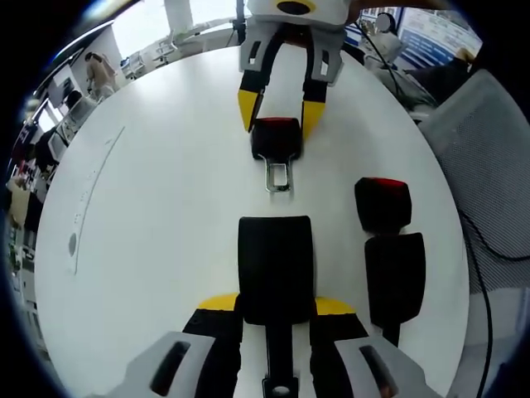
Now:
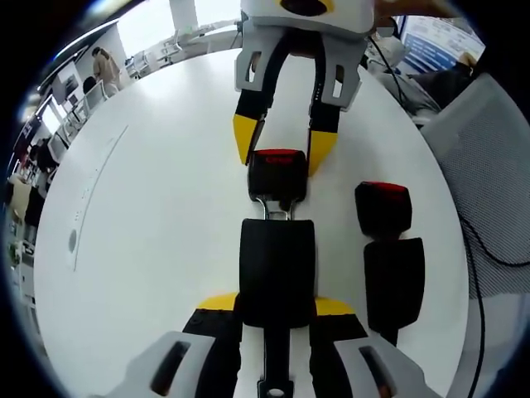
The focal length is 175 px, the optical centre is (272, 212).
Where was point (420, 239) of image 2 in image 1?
[420, 234]
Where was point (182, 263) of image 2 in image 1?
[182, 261]
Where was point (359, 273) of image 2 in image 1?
[360, 269]
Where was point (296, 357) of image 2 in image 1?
[299, 354]
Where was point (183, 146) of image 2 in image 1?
[181, 143]
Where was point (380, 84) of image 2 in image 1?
[376, 79]
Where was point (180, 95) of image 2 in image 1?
[177, 93]
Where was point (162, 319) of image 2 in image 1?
[163, 319]
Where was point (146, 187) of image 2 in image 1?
[144, 186]
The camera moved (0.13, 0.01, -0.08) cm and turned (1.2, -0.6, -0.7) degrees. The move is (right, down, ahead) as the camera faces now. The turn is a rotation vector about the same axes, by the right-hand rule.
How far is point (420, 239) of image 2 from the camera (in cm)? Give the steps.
In image 1: (420, 234)
Lens distortion: too large to triangulate
Estimated depth ≈ 10.6 cm
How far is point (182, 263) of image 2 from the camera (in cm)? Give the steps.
In image 1: (182, 261)
Lens distortion: too large to triangulate
Estimated depth ≈ 13.3 cm
